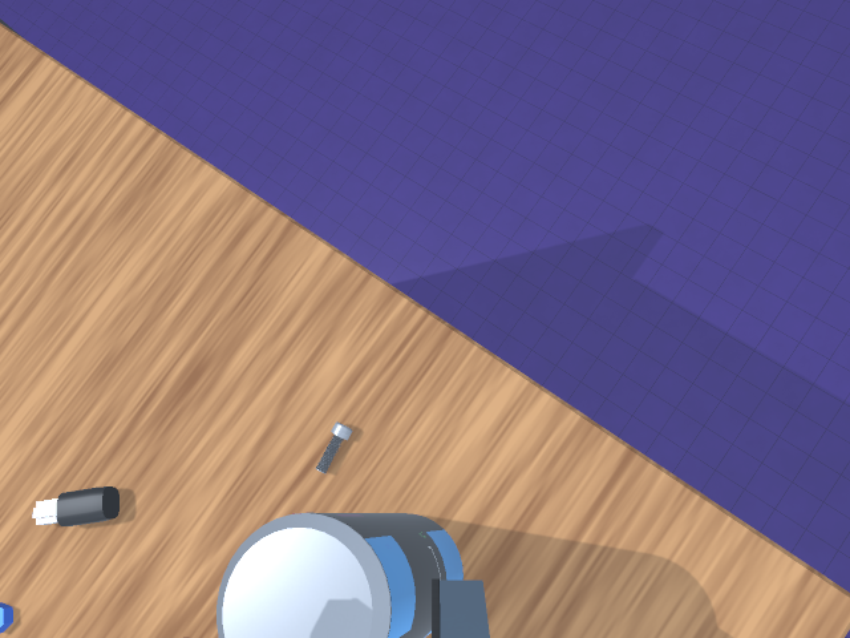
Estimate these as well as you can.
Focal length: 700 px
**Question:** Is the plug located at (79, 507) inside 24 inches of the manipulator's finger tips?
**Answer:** yep

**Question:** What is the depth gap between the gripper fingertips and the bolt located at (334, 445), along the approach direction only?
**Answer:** approximately 7.7 inches

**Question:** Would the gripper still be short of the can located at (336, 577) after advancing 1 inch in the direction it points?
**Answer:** yep

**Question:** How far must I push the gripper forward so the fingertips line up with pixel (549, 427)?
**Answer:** approximately 7.3 inches

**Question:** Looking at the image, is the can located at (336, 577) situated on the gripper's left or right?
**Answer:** right

